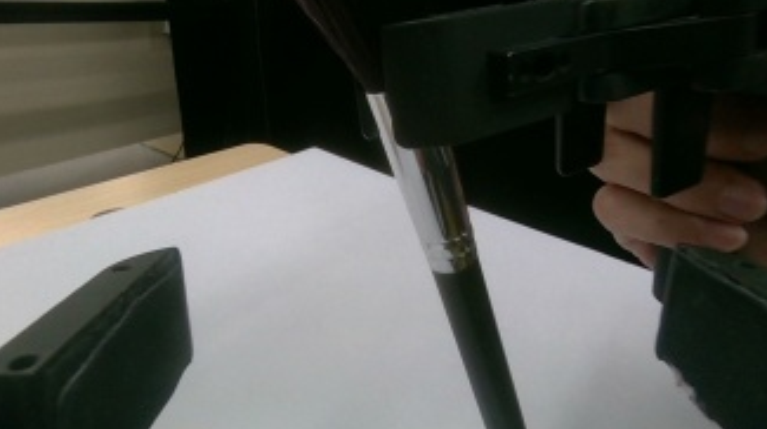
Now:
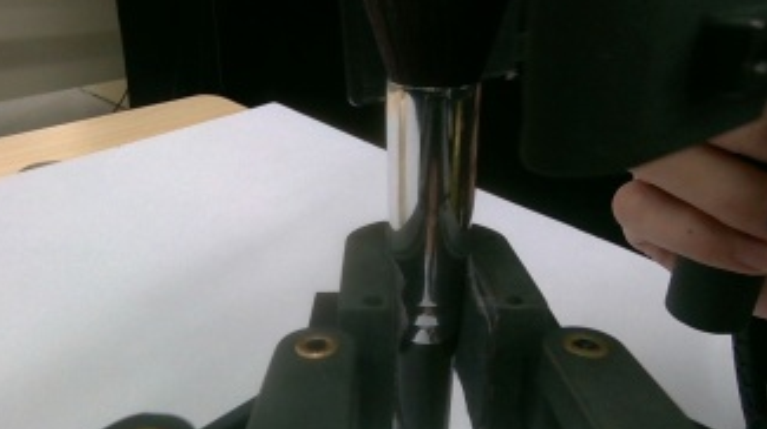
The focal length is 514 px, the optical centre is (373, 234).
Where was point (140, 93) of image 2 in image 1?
[195, 144]
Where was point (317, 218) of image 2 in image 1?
[351, 251]
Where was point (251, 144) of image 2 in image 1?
[291, 187]
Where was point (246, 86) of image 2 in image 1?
[290, 134]
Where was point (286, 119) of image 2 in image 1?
[325, 161]
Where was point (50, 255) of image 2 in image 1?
hidden
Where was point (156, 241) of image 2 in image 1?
[206, 275]
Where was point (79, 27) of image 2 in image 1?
[141, 88]
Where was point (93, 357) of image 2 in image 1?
hidden
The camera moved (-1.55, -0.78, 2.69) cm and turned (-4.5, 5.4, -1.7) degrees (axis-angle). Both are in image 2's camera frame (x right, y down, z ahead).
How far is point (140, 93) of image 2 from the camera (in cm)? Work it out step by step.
In image 1: (195, 144)
Lens distortion: small
Without the rotation = (195, 144) rotated by (4.5, -5.4, 1.7) degrees = (138, 91)
Parallax in x = 138 - 140 = -2 px, too small to triangulate
Estimated depth ≈ 133.1 cm
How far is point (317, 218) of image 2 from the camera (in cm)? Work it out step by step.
In image 1: (351, 251)
Lens distortion: small
Without the rotation = (351, 251) rotated by (4.5, -5.4, 1.7) degrees = (302, 209)
Parallax in x = 302 - 317 = -15 px
Pixels from centre = 302 - 373 = -71 px
Depth = (focal length × move right - pixels from centre × move ahead) / parallax = (514 × (-1.55) - (-71) × 2.69) / (-15) = (-796.7 - (-190.99)) / (-15) = -605.71 / (-15) = 40.4 cm
